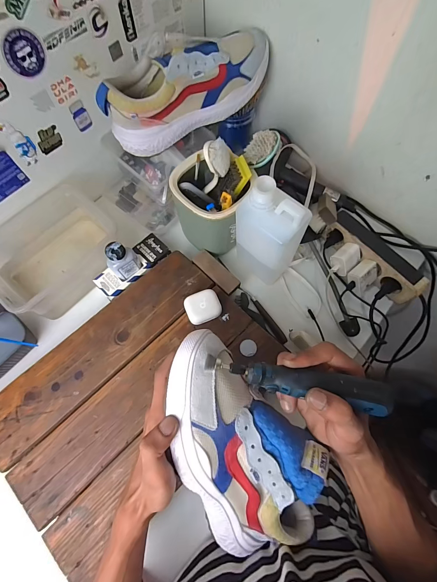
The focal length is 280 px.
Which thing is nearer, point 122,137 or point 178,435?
point 178,435

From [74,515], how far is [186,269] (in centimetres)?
38.7

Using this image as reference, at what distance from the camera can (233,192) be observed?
1.394 ft

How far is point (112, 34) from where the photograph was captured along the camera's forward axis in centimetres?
41.9

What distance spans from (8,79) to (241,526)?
0.623 metres

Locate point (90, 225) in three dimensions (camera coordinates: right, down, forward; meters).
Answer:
(-0.254, -0.130, 0.551)

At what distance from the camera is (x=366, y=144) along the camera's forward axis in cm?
49.5

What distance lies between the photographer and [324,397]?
9.28 inches

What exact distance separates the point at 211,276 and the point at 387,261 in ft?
1.038

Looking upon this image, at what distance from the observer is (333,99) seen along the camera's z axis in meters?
0.475

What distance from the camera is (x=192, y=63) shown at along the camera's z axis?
413 mm

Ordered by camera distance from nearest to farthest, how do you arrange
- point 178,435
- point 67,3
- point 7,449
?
point 178,435
point 67,3
point 7,449

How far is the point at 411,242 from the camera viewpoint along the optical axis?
1.846ft

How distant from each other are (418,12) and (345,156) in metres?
0.214

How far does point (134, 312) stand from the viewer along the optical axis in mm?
469

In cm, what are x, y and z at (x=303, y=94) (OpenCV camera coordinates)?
(15.5, -35.8, 50.5)

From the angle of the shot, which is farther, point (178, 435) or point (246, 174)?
point (246, 174)

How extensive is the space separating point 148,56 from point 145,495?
0.585 metres

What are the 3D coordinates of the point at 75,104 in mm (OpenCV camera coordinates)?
(-230, -299, 444)

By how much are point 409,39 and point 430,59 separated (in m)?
0.038

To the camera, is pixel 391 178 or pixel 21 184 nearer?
pixel 21 184

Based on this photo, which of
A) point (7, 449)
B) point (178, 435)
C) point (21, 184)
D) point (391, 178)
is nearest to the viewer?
point (178, 435)

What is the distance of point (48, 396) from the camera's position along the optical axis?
43.0 cm
